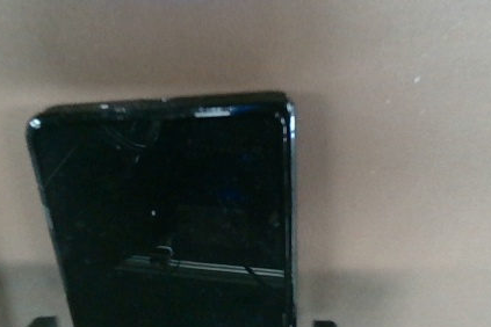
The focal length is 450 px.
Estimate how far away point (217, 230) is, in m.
0.123
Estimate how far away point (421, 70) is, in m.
0.117
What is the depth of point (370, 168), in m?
0.128
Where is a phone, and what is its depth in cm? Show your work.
Position in the image: (172, 225)
Edges: (59, 270), (295, 268)
Size in pixels = sqrt((295 - 59)**2 + (270 - 268)**2) = 236 px
Actual size ~ 6.9 cm
Distance from the camera = focal length * actual size / size in pixels = 450 * 6.9 / 236 = 13.2 cm
